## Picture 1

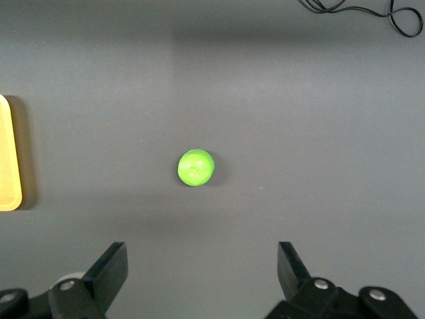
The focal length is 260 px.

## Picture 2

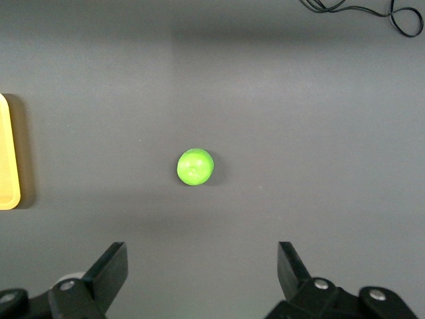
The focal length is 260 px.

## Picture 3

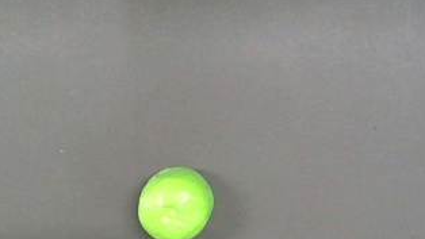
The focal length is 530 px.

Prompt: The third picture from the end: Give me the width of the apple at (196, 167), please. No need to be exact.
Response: 8 centimeters

